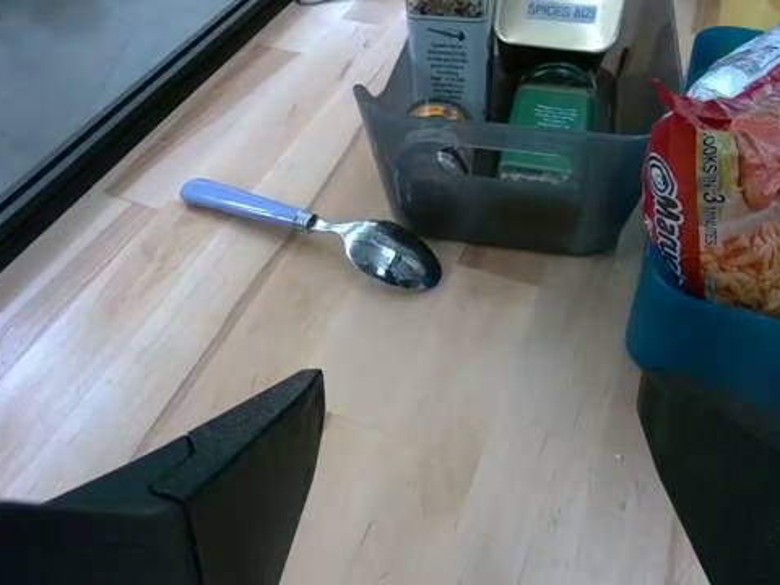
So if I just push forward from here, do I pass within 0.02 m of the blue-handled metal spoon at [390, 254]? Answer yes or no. No.
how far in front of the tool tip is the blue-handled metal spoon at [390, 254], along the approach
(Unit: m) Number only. 0.156
